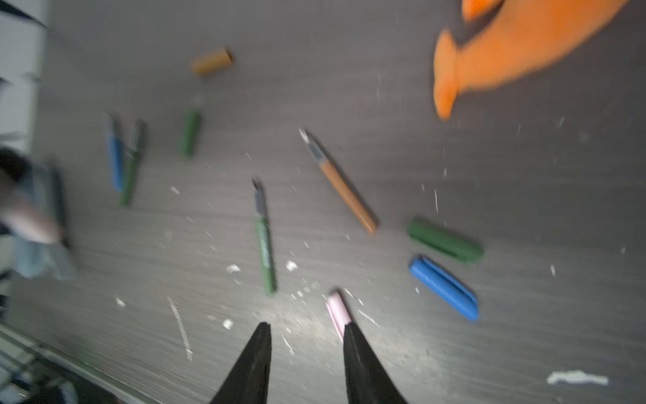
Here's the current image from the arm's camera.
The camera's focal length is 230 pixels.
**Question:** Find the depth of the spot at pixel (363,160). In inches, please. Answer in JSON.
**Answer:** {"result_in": 8.9}

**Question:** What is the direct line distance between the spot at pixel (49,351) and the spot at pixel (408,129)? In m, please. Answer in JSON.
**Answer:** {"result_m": 0.631}

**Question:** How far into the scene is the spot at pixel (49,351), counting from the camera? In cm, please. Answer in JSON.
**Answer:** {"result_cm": 37.9}

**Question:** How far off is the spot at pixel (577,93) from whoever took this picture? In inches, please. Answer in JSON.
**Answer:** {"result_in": 6.9}

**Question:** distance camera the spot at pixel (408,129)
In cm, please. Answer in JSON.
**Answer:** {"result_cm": 21.4}

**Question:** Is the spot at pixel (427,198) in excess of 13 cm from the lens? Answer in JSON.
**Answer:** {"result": true}

